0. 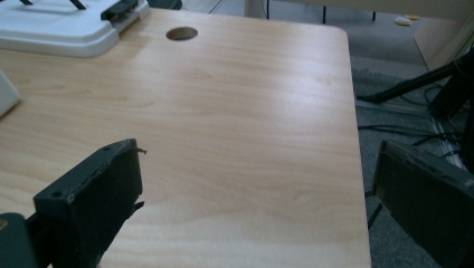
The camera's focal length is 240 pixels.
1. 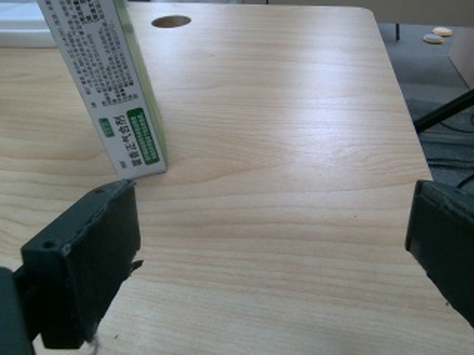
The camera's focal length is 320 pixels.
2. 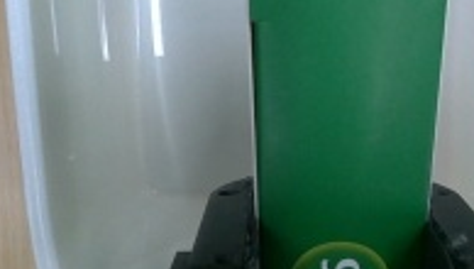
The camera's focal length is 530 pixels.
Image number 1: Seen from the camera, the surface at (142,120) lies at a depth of 16.5 centimeters.
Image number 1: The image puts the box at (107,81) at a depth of 14.7 centimeters.
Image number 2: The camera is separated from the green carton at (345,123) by 8.3 centimeters.
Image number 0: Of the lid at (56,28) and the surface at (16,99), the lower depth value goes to the surface at (16,99).
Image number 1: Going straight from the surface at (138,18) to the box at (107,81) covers 32.5 centimeters.
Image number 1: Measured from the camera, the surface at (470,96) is 111.4 centimeters away.
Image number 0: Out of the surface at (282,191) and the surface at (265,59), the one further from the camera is the surface at (265,59).
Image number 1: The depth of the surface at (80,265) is 6.5 centimeters.
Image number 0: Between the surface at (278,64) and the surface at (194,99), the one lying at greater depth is the surface at (278,64).
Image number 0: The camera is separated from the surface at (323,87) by 28.6 centimeters.
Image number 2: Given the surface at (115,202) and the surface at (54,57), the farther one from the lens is the surface at (115,202).
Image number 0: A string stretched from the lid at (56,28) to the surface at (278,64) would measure 30.8 centimeters.
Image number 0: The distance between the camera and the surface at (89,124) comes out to 24.4 centimeters.
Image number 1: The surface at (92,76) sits 14.4 centimeters from the camera.
